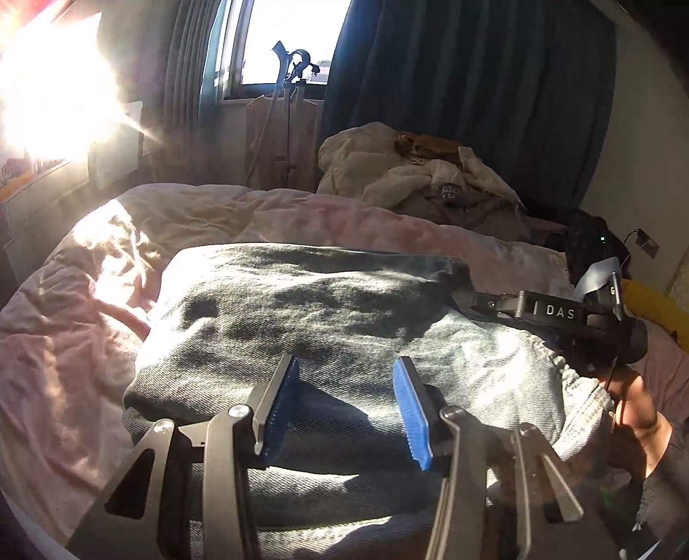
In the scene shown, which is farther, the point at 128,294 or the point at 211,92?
the point at 211,92

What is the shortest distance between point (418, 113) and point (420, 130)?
9.8 cm

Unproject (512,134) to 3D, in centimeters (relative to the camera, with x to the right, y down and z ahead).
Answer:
(93.5, -88.0, 103.3)

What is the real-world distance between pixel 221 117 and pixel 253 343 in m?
1.622

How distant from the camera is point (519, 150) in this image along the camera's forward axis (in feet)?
3.547

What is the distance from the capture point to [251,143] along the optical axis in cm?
116.1

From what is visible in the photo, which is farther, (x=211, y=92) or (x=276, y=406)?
(x=211, y=92)

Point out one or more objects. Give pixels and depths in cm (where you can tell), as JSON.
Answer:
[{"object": "garment steamer", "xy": [288, 77], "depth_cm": 85.2}, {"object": "window", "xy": [283, 38]}]

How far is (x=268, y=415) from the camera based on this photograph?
73 mm

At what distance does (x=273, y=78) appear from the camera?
1.128 m

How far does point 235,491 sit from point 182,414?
0.075 metres

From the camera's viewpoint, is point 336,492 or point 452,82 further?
point 452,82

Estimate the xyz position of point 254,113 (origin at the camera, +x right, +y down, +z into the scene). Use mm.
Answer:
(-454, -912, 1052)

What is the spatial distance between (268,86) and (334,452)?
168.0cm

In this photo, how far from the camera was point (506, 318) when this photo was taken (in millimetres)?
181

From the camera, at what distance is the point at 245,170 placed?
1.266m

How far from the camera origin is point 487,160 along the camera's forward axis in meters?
1.177

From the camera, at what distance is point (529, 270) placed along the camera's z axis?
0.448 metres
